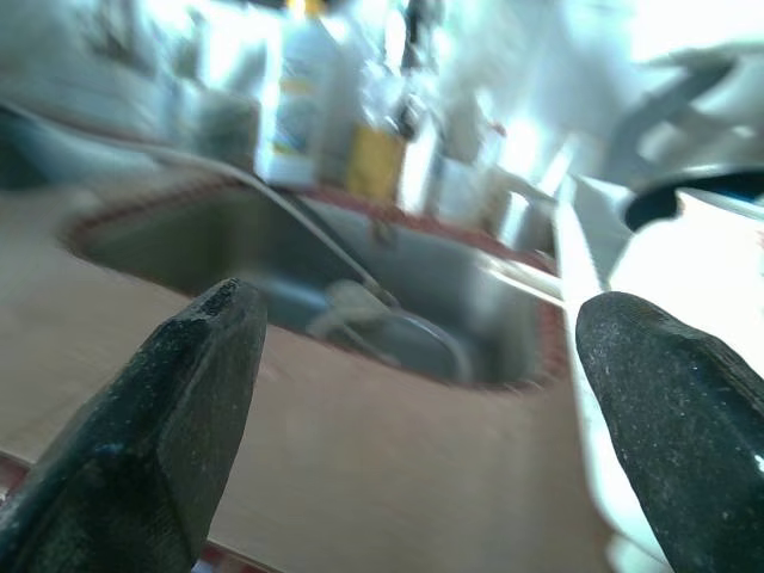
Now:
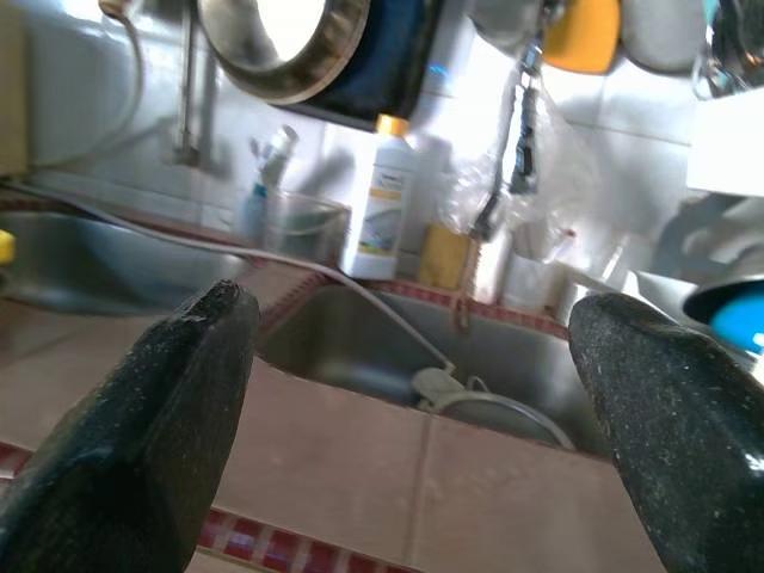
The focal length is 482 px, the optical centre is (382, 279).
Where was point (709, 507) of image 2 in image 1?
on the gripper
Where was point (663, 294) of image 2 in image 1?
[606, 203]
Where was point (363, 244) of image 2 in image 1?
[276, 144]
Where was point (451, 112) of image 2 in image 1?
out of view
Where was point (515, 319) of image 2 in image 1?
[446, 233]
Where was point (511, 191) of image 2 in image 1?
[401, 69]
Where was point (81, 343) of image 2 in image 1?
out of view
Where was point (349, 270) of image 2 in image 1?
[264, 173]
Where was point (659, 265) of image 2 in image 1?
[612, 171]
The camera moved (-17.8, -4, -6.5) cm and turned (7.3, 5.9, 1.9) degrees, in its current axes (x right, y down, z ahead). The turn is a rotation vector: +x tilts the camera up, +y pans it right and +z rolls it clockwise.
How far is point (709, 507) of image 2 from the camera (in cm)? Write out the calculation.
Match in image 1: it moves with the camera, so can't triangulate
Depth ≈ 6.2 cm
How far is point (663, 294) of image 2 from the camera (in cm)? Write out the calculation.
Match in image 1: (606, 203)
Lens distortion: small
With the camera's turn undone = (606, 203) rotated by (-7.3, -5.9, -1.9) degrees = (544, 261)
Shift in x = 544 - 663 = -119 px
Pixels from centre = 544 - 382 = 162 px
Depth = (focal length * move right - pixels from centre * move ahead) / shift = (482 * (-17.8) - 162 * (-6.5)) / (-119) = (-8579.6 - (-1053)) / (-119) = -7526.6 / (-119) = 63.2 cm
